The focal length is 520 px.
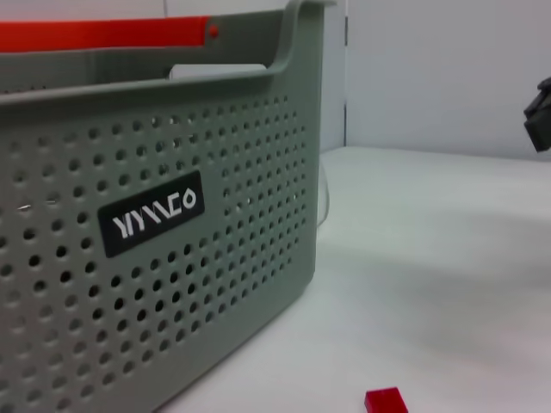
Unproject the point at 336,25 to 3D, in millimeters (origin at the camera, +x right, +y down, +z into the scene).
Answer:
(103, -285, 814)

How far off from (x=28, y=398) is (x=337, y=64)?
0.734 meters

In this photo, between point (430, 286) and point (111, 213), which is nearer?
point (111, 213)

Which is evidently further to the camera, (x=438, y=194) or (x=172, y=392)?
(x=438, y=194)

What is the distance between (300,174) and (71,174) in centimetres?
16.5

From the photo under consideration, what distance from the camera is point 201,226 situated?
254 millimetres

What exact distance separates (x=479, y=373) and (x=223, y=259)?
14.8cm

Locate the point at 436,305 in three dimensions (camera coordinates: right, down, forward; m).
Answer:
(0.110, 0.064, 0.350)

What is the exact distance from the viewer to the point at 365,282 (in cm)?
38.7

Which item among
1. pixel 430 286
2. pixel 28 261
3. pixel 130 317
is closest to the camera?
pixel 28 261

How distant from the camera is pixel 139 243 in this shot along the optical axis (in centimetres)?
22.3

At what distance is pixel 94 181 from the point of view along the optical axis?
0.661 ft

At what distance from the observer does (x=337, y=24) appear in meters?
0.819

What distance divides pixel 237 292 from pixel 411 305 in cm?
13.2

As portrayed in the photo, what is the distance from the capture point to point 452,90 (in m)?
0.780

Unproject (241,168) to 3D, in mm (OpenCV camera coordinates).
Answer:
(-15, -22, 273)

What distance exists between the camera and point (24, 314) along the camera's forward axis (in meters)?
0.189

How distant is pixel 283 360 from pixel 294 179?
0.109 m

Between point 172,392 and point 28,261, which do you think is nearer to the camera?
point 28,261

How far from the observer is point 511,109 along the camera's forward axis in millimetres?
744

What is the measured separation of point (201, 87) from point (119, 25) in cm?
27.2

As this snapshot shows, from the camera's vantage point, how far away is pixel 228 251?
27.7 centimetres

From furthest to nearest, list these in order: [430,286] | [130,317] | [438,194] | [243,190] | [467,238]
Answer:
1. [438,194]
2. [467,238]
3. [430,286]
4. [243,190]
5. [130,317]
